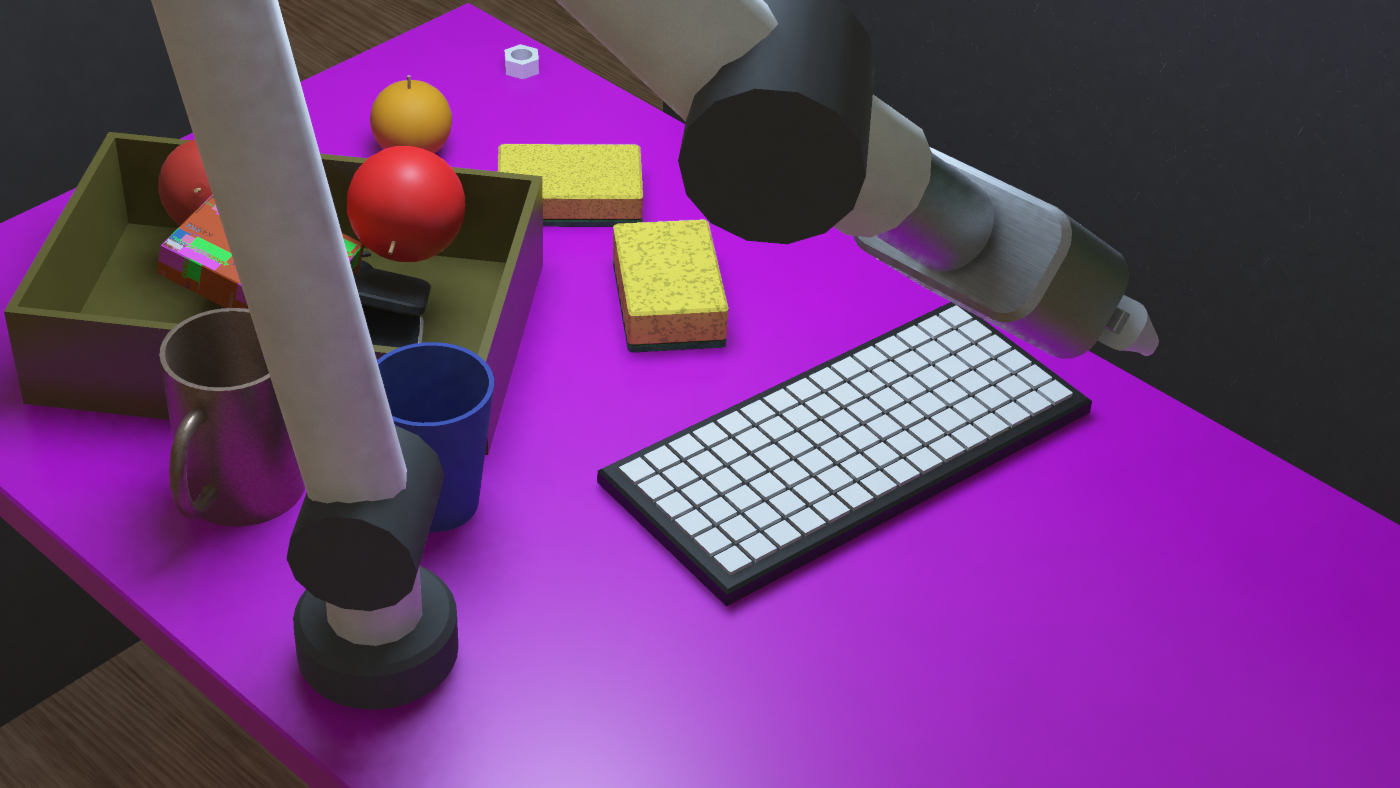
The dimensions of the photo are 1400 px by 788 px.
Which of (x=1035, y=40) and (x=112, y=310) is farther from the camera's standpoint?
(x=1035, y=40)

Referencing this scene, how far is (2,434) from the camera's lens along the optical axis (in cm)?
137.2

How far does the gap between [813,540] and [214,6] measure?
0.522 meters

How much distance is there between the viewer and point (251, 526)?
1319 millimetres

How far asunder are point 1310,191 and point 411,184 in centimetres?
66.5

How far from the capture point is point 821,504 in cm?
132.9

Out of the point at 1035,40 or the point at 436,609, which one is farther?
the point at 1035,40

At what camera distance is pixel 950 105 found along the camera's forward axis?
5.958 ft

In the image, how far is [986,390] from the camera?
1.416 meters

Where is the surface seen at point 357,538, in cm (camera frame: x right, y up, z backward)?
(-17.7, -7.5, -113.3)

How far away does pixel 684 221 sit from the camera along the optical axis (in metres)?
1.515

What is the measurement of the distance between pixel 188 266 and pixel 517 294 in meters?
0.209

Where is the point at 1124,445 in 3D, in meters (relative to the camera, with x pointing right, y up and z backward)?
(0.272, -0.033, -1.407)

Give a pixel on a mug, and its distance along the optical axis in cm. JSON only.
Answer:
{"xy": [226, 425], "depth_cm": 126.6}

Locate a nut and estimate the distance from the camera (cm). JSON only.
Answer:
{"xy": [521, 61], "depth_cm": 170.0}

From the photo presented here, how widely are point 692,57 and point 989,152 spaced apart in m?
1.032

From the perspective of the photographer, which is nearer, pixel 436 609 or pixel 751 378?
pixel 436 609

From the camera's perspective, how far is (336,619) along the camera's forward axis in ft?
3.933

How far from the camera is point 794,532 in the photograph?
4.296 ft
